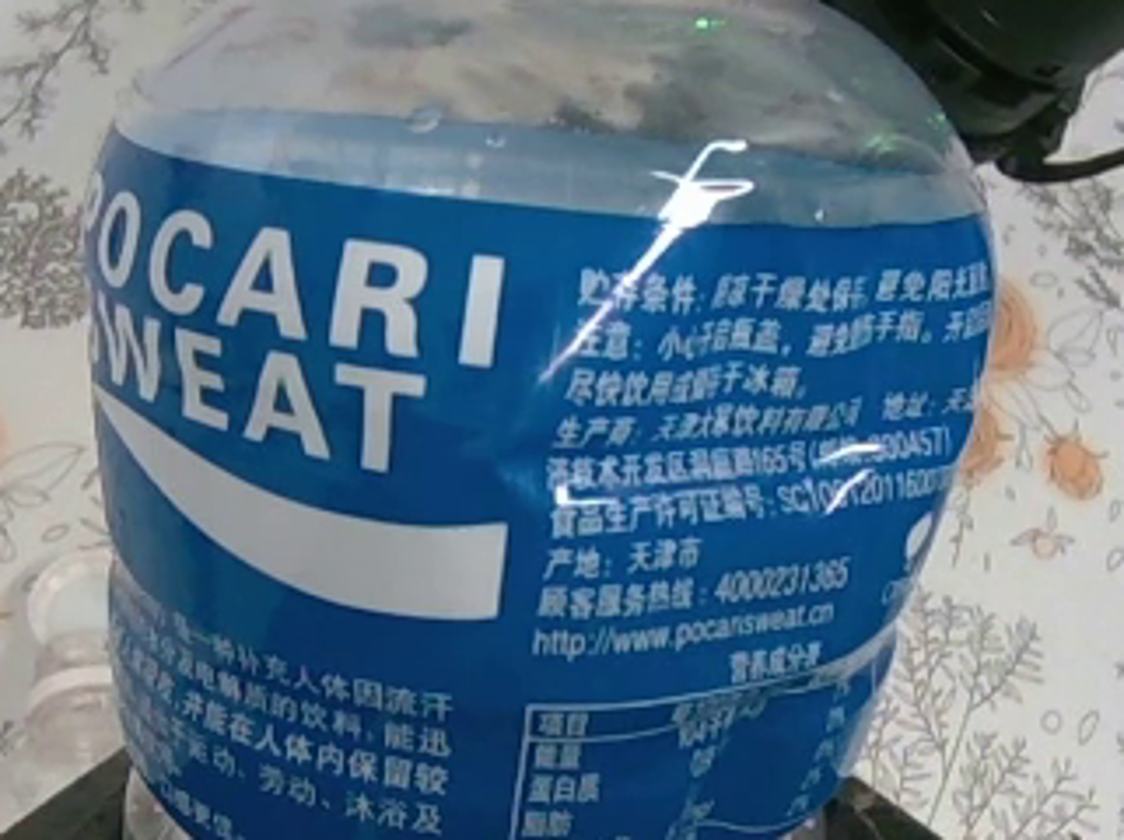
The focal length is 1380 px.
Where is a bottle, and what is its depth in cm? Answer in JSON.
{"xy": [540, 295], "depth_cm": 7.2}
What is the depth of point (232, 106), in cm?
7.9
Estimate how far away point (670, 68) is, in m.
0.079
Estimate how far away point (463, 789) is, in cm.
8.3
